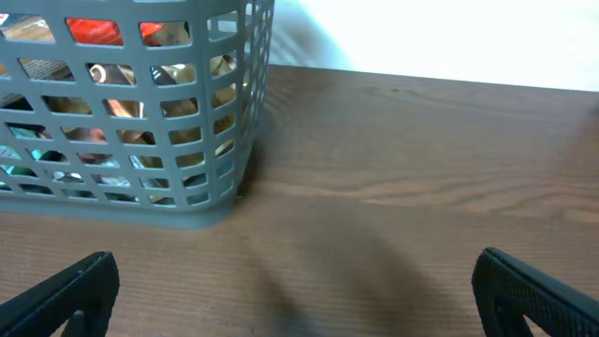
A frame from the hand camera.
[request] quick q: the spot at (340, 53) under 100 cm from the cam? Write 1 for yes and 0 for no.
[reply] 1
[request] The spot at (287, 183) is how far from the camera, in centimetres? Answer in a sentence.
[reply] I'd say 34.9 cm.
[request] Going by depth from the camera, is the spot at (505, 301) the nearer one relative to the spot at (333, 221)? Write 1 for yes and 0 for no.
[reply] 1
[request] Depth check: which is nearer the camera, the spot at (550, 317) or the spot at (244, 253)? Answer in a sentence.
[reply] The spot at (550, 317) is closer to the camera.
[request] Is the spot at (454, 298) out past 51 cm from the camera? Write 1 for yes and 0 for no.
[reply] 0
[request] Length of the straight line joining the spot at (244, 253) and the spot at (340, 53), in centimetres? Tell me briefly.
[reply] Best guess: 44.8 cm.
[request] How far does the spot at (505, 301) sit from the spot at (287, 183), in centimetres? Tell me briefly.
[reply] Just about 27.5 cm.
